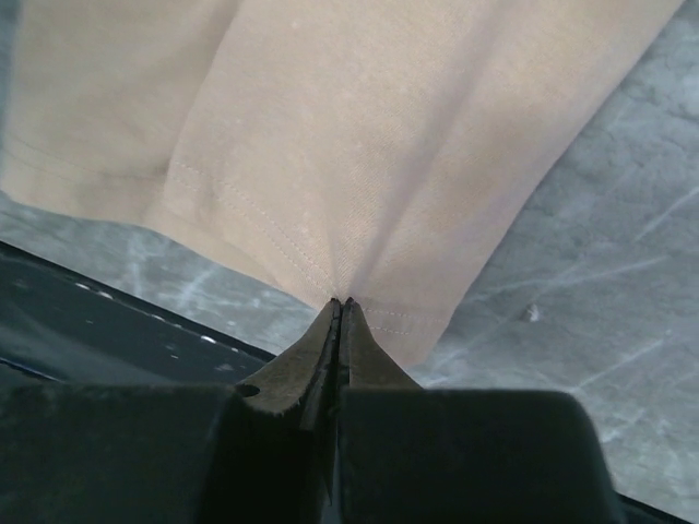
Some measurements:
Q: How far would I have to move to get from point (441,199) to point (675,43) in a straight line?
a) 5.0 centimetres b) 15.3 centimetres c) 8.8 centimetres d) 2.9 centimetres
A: c
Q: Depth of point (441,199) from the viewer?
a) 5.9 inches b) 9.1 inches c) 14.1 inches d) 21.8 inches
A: a
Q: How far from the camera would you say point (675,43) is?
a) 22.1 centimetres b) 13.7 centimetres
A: b
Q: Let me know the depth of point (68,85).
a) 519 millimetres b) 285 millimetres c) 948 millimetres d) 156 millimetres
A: d
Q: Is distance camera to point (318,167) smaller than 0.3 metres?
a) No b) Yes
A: b
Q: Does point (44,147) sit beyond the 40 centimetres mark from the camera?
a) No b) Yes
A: a
